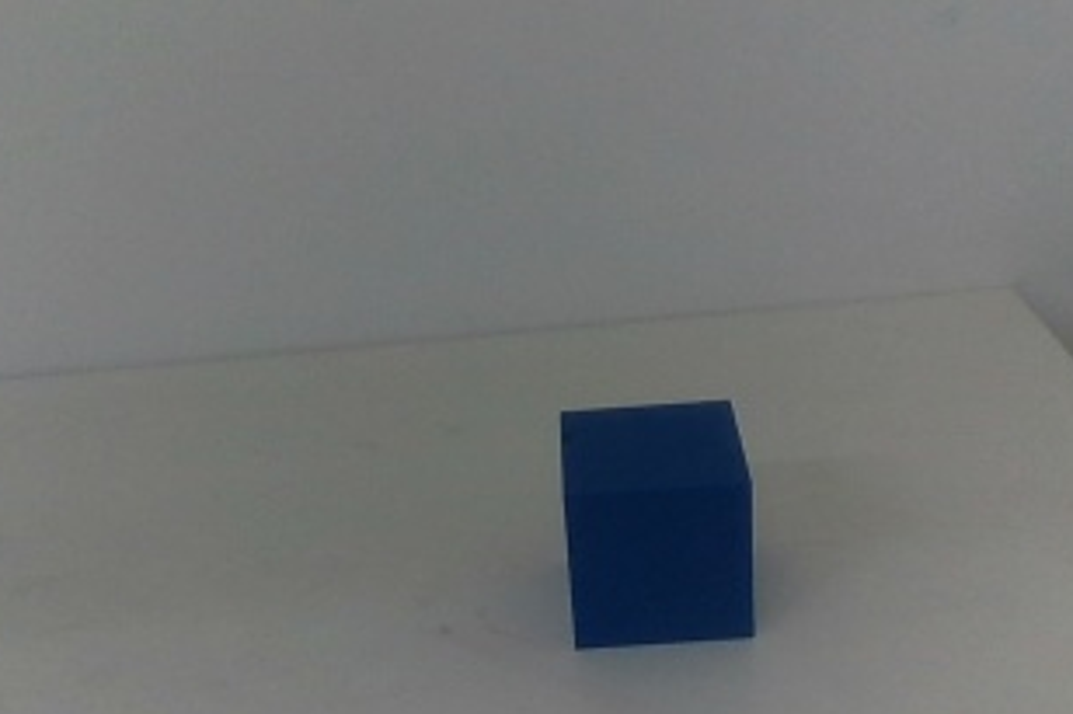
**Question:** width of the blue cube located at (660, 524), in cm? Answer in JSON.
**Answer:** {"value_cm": 5}

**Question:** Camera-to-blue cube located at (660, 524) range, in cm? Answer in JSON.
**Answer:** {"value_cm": 43}

